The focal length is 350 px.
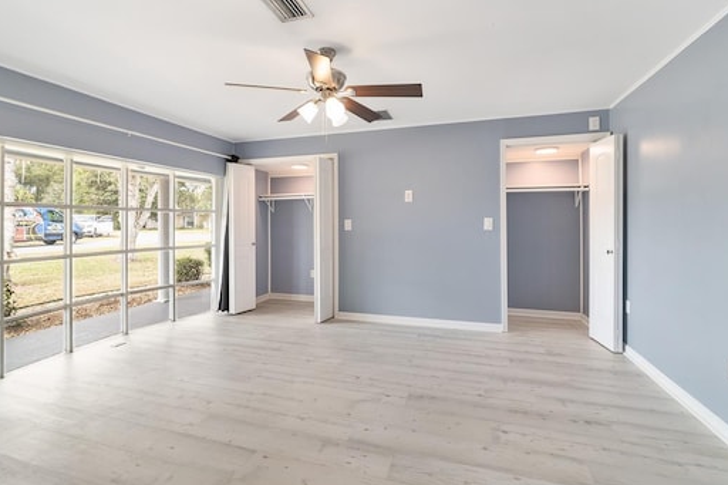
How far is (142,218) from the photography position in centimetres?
422

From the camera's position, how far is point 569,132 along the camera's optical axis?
391 cm

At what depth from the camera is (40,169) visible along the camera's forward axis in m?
3.21

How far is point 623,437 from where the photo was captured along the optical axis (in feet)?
7.16

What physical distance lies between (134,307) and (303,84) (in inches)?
160

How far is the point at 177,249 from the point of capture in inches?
183

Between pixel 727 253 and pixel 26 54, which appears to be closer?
pixel 727 253

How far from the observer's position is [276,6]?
1901 mm

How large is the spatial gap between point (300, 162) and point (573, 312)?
4.36 meters

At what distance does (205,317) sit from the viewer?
16.0ft

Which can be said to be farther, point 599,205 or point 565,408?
point 599,205

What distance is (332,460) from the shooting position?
1974 mm

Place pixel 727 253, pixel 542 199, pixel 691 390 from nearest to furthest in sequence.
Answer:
1. pixel 727 253
2. pixel 691 390
3. pixel 542 199

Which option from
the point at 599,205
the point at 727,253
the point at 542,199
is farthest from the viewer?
the point at 542,199

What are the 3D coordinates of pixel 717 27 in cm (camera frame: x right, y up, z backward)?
(217, 133, -209)

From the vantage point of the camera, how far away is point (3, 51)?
96.2 inches

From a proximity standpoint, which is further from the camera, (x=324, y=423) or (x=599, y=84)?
(x=599, y=84)

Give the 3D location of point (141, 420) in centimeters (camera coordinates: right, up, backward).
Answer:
(-147, -116, -234)

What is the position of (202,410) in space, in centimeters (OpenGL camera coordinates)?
(-112, -115, -247)

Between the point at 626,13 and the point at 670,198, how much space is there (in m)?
1.44

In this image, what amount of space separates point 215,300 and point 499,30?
4.83m

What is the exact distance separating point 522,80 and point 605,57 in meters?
0.61

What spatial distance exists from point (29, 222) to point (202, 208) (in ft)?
6.72
